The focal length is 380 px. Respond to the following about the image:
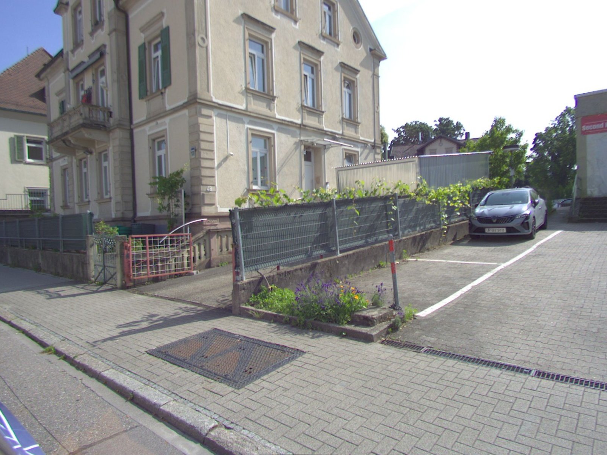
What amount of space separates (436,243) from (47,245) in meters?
12.7

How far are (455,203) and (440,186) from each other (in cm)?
79

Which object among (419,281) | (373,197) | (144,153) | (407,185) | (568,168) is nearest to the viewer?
(419,281)

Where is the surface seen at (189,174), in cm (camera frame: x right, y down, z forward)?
(-380, -173, 1259)

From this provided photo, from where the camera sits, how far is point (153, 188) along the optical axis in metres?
14.5

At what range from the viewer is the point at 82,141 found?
16341mm

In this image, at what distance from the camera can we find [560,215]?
617 inches

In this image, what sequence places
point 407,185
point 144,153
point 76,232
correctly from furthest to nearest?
point 144,153, point 76,232, point 407,185

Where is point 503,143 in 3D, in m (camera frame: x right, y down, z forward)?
(8.55, -3.51, 16.23)

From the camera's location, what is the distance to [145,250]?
35.7 ft

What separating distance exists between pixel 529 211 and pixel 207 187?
969 centimetres

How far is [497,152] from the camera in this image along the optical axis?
16482 millimetres

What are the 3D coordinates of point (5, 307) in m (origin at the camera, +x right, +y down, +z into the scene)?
(-5.69, 1.48, 7.17)

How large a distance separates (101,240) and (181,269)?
2.09m

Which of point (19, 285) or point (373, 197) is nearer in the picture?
point (373, 197)

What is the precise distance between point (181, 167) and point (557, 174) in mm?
71965

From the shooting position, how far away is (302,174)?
52.8 ft

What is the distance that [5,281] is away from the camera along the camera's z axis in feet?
35.5

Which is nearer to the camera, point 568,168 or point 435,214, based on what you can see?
point 435,214

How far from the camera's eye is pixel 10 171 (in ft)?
82.2

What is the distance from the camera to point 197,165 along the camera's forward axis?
1231cm

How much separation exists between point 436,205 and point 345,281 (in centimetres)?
530

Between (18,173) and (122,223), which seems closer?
(122,223)
